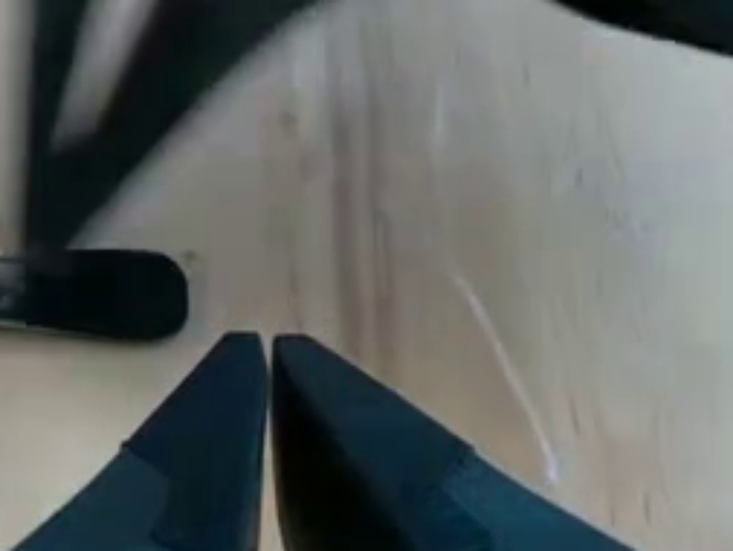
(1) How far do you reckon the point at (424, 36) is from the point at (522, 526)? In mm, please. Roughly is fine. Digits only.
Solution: 180
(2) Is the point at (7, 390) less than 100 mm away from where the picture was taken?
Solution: no
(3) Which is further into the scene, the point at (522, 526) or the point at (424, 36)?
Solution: point at (424, 36)
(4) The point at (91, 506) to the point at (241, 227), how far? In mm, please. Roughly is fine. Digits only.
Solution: 134
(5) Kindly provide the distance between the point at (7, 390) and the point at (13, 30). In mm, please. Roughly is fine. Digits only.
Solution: 92
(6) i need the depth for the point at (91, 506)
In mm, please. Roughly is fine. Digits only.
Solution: 65
